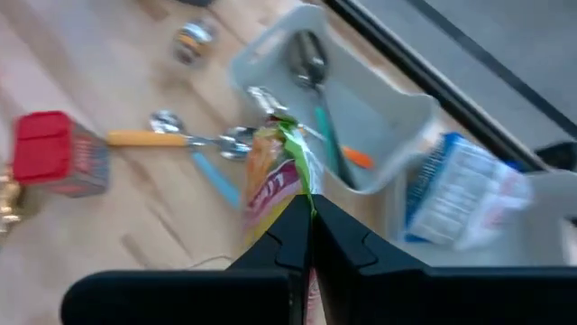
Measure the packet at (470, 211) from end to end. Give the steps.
True size ≈ 10.8 cm
Endpoints: (417, 176), (501, 232)
Apparent size = √((501 − 417)² + (232 − 176)²) = 101 px
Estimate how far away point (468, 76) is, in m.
1.430
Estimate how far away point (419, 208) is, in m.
0.298
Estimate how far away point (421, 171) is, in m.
0.301
